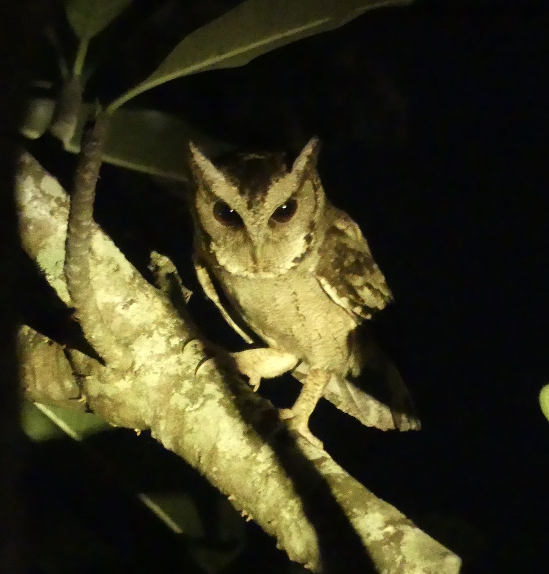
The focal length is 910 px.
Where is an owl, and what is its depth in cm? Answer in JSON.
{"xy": [294, 282], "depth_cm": 53.0}
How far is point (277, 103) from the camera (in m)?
0.631
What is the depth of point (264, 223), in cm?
49.5
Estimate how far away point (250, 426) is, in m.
0.411
